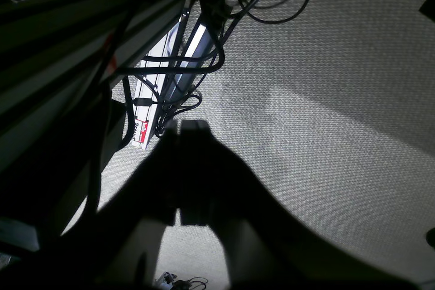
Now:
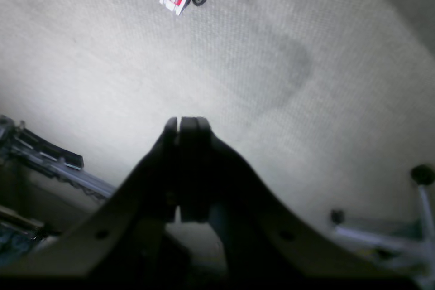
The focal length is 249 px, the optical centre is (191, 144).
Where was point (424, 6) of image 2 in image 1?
[369, 101]
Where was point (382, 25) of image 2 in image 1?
[336, 122]
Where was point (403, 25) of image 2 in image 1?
[356, 118]
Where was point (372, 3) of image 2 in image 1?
[319, 107]
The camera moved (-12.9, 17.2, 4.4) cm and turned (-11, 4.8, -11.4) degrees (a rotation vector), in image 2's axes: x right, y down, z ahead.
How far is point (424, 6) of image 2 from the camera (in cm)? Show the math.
In image 1: (369, 101)
Lens distortion: too large to triangulate
Estimated depth ≈ 53.2 cm
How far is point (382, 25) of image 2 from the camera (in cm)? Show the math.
In image 1: (336, 122)
Lens distortion: small
With the camera's turn undone = (336, 122) rotated by (11, -4.8, 11.4) degrees = (319, 102)
Disparity in y = 102 - 25 = 77 px
Pixels from centre = 102 - 144 = -42 px
Depth = (focal length × move down - pixels from centre × move ahead) / disparity = (249 × 17.2 - (-42) × 4.4) / 77 = (4282.8 - (-184.8)) / 77 = 4467.6 / 77 = 58.0 cm
